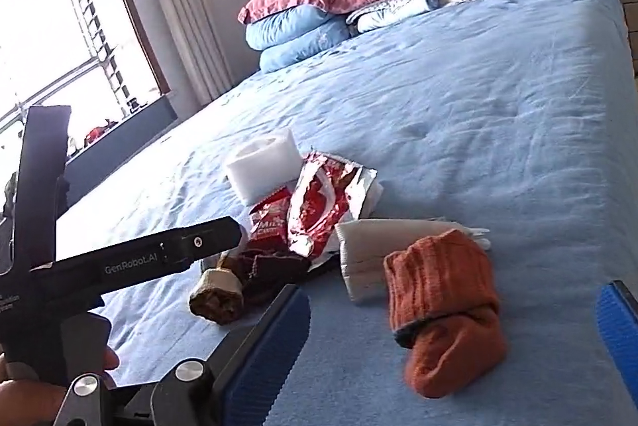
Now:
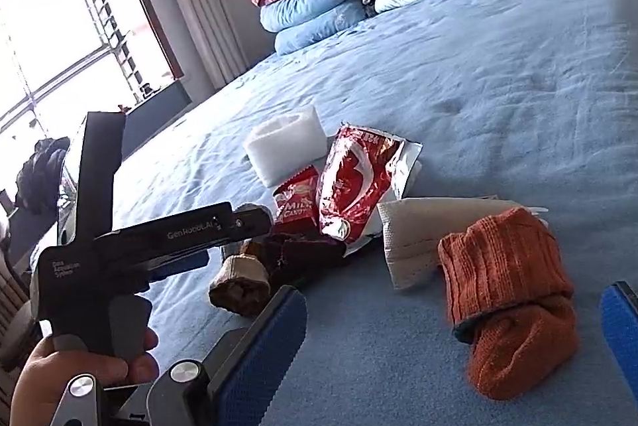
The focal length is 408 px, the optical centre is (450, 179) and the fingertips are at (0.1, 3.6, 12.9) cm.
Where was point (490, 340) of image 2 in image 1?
[423, 345]
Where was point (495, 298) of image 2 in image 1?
[427, 308]
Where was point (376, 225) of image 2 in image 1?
[335, 244]
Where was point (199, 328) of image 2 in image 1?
[179, 335]
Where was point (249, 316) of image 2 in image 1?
[225, 324]
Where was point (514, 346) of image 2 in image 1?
[441, 350]
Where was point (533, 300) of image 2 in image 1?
[461, 311]
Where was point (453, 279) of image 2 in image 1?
[395, 291]
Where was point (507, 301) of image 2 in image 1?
[437, 312]
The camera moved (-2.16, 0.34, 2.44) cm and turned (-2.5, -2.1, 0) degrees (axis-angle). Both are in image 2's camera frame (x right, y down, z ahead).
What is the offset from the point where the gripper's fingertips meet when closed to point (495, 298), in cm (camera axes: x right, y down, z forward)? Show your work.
Same point in image 1: (427, 308)
Lens distortion: small
With the camera's turn undone = (427, 308) rotated by (2.5, 2.1, 0) degrees = (442, 289)
Parallax in x = 442 - 495 = -53 px
Pixels from centre = 442 - 450 = -8 px
Depth = (focal length · move right - pixels from centre · move ahead) / parallax = (408 · (-2.16) - (-8) · 2.44) / (-53) = (-881.28 - (-19.52)) / (-53) = -861.76 / (-53) = 16.3 cm
Right of the camera ≈ 1.9 cm
Down from the camera ≈ 4.9 cm
From the fingertips = (right, down, depth) - fingertips = (1.9, 4.9, 16.3) - (0.1, 3.6, 12.9) = (1.8, 1.3, 3.4) cm
Between the fingers? no
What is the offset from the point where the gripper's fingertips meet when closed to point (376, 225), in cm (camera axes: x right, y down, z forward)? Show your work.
Same point in image 1: (335, 244)
Lens distortion: too large to triangulate
Depth ≈ 23.7 cm
Right of the camera = (x - centre x) · depth / focal length = (376 - 450) · 23.7 / 408 = -4.3 cm
Down from the camera = (y - centre y) · depth / focal length = (225 - 179) · 23.7 / 408 = 2.7 cm
From the fingertips = (right, down, depth) - fingertips = (-4.3, 2.7, 23.7) - (0.1, 3.6, 12.9) = (-4.4, -0.9, 10.8) cm
Between the fingers? no
